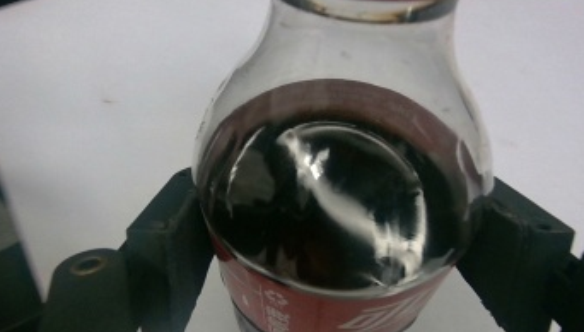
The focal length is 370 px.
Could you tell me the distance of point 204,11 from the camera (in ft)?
1.20

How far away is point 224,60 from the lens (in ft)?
1.04

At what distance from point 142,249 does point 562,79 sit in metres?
0.33

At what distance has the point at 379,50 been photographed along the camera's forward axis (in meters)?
0.07

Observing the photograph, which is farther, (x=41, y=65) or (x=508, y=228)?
(x=41, y=65)

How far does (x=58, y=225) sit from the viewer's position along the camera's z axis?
22.7 centimetres

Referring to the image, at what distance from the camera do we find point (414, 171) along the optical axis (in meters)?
0.07

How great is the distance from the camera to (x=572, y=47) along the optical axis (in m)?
0.31

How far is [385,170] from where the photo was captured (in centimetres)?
7.0

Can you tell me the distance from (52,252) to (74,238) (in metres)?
0.01

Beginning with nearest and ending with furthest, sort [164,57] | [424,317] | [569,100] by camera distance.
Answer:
[424,317] < [569,100] < [164,57]

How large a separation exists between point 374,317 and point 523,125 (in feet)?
0.78

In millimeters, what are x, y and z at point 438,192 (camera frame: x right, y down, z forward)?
(29, 5, 74)

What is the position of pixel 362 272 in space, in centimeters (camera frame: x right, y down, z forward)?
(1.4, 2.1, 7.1)

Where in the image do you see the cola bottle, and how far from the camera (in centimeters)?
(335, 218), 7.0 centimeters

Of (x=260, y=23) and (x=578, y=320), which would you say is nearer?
(x=578, y=320)

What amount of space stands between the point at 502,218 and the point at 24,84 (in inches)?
14.26

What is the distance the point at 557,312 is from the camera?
74 millimetres
